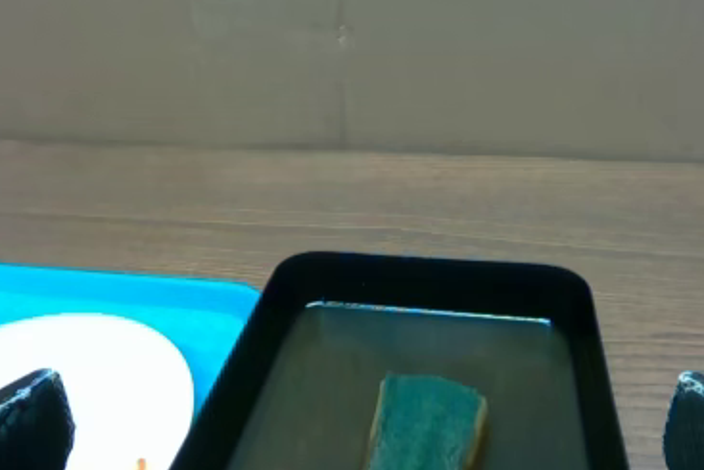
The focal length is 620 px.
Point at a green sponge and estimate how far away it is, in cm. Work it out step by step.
Location: (432, 409)
Edges: (369, 446), (468, 469)
Size in the image = sqrt((468 - 369)**2 + (469 - 446)**2) = 102 px
Physical size ~ 4.5 cm
Distance from the camera = focal length * physical size / size in the image = 620 * 4.5 / 102 = 27.4 cm
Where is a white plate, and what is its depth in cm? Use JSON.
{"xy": [121, 367], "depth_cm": 35.4}
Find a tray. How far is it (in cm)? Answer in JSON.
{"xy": [363, 315], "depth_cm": 40.0}
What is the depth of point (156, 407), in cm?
32.8
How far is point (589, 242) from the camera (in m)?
0.475
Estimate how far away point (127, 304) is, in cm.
42.5
